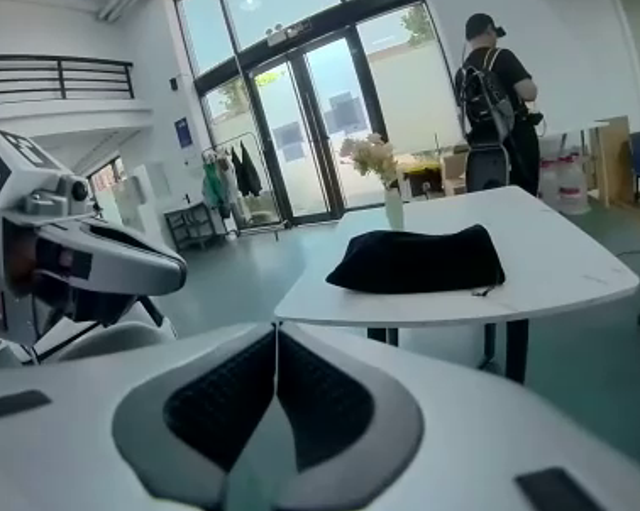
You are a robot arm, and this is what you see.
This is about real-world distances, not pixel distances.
the point at (468, 342) to the point at (322, 322) straight line	1.1 m
viewer distance to the point at (222, 303)	2.3 m
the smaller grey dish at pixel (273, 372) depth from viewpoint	not in the image
